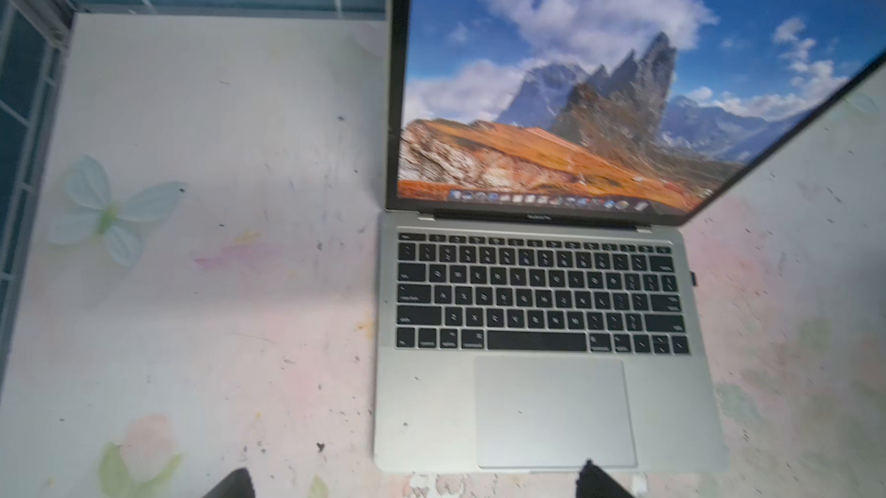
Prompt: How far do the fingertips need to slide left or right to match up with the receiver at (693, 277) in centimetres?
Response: About 28.7 cm to the right, I think.

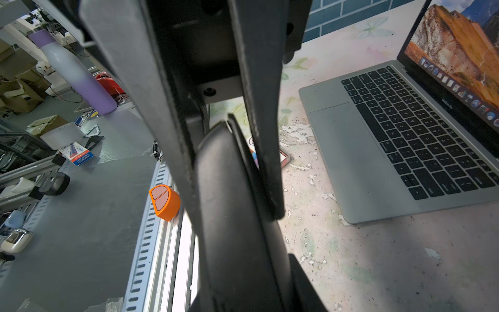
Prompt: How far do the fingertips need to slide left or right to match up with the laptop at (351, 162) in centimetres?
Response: About 16.2 cm to the right, I think.

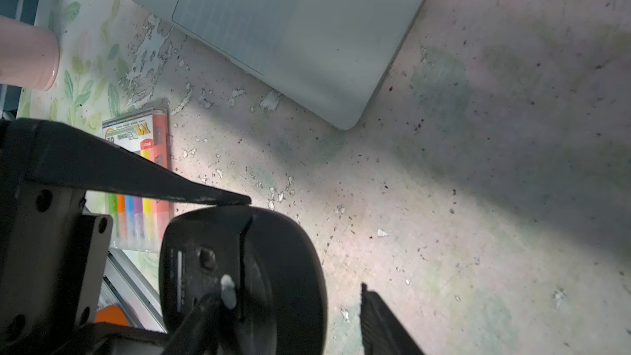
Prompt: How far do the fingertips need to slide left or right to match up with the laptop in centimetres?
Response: About 2.0 cm to the right, I think.

